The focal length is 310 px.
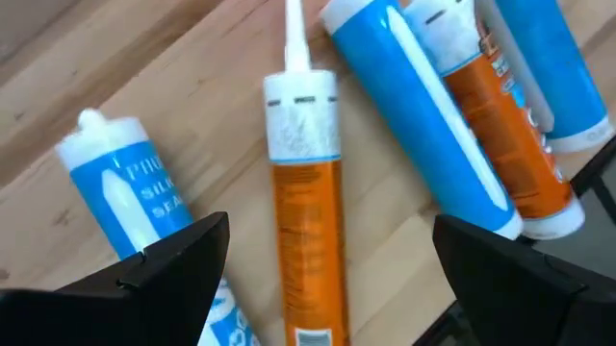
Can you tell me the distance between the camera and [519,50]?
247mm

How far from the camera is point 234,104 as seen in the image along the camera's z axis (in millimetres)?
230

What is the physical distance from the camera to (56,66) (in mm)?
202

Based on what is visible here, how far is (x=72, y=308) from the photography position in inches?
1.72

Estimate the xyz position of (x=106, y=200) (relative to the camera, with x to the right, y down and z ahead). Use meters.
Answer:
(-0.119, 0.014, 0.180)

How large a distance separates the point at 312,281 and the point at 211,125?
13.3 cm

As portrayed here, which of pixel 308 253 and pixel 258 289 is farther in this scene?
pixel 258 289

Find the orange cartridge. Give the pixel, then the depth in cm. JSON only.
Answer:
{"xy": [307, 216], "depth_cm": 20.7}

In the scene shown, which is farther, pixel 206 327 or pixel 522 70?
pixel 522 70

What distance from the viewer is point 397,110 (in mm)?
227

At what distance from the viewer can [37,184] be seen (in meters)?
0.21

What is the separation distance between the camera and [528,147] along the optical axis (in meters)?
0.24

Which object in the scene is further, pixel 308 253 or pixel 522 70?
pixel 522 70

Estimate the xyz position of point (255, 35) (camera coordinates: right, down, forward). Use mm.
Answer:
(-40, -103, 228)

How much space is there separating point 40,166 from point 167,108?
0.298ft

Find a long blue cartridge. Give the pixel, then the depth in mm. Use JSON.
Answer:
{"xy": [418, 106], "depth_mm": 217}

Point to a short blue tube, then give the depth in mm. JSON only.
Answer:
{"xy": [144, 192], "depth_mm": 186}

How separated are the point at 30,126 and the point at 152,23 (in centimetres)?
10.5

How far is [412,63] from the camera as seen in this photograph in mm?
209

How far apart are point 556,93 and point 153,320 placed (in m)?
0.32
